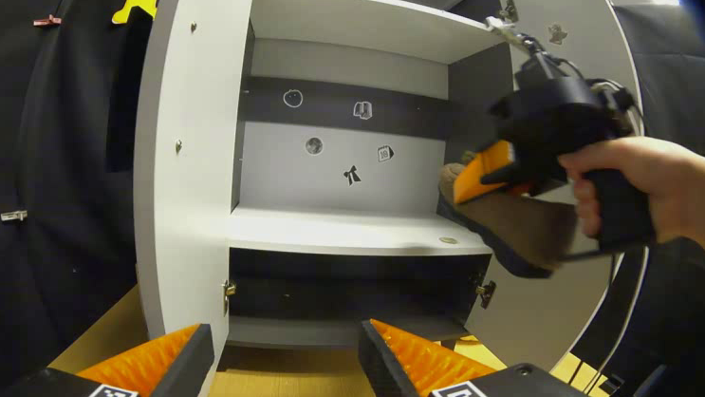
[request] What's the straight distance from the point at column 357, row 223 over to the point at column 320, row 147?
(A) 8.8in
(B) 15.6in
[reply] (A) 8.8in
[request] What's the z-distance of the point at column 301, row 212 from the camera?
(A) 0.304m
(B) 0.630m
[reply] (B) 0.630m
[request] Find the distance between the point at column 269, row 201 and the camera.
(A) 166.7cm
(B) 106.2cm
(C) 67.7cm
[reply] (C) 67.7cm
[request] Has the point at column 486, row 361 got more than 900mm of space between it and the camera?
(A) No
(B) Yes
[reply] (A) No
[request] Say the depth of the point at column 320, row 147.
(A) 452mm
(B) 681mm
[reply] (B) 681mm
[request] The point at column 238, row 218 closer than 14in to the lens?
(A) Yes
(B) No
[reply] (B) No
